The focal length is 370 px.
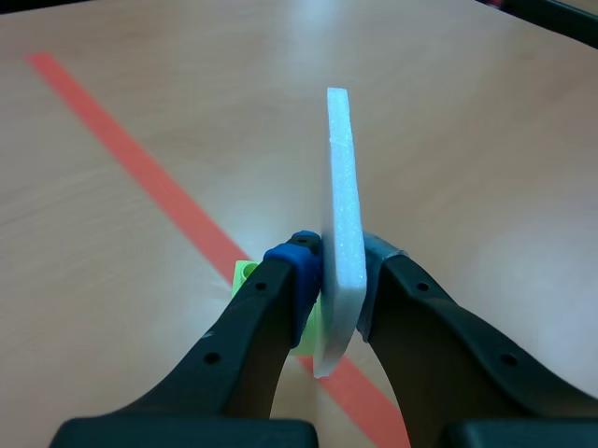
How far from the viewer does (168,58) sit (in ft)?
1.11

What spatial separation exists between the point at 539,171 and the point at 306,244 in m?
0.26

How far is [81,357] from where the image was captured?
6.71 inches

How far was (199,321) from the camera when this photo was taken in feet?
0.61

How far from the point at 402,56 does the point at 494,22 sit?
187 millimetres

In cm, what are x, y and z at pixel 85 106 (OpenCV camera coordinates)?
(-16.8, -9.7, 28.2)

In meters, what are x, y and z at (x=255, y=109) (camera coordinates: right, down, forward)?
(-0.038, -0.101, 0.303)

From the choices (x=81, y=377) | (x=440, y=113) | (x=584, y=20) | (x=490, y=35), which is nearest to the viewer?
(x=81, y=377)

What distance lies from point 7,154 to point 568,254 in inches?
14.99

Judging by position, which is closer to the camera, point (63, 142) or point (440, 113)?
point (63, 142)

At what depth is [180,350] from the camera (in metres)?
0.18

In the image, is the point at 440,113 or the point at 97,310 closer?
the point at 97,310

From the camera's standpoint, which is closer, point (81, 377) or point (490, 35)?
point (81, 377)

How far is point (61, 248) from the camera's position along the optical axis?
204 mm

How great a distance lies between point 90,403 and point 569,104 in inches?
18.18

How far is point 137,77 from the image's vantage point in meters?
0.31

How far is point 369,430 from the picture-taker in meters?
0.17

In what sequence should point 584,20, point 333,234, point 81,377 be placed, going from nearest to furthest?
point 333,234
point 81,377
point 584,20

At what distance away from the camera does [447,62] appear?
15.33 inches

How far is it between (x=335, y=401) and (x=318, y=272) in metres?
0.09

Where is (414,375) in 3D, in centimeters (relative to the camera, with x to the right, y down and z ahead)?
(2.7, 3.4, 8.6)

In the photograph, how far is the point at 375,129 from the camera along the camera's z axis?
0.993 ft

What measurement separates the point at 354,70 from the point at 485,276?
0.24m
